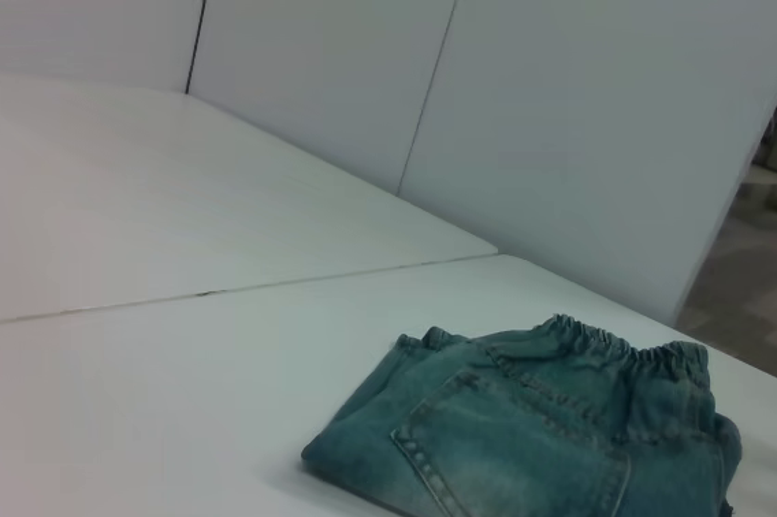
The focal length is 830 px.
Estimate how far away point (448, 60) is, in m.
1.042
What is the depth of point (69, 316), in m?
0.518
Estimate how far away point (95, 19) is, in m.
1.094
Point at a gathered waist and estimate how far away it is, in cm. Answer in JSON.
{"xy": [616, 356], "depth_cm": 59.0}
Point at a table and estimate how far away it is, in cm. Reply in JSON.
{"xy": [152, 453], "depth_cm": 41.5}
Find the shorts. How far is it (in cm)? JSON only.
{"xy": [547, 467], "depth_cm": 46.4}
